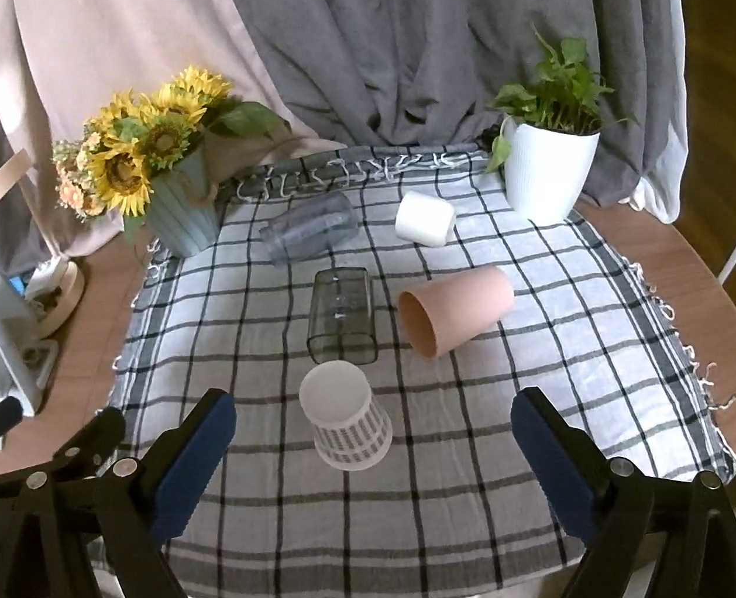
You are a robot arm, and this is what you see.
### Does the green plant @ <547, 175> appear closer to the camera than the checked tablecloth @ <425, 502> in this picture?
no

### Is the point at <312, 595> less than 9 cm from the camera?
no

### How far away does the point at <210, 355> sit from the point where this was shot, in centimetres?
around 39.2 cm

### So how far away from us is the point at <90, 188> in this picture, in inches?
around 12.6 in

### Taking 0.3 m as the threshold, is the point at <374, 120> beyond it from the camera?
yes

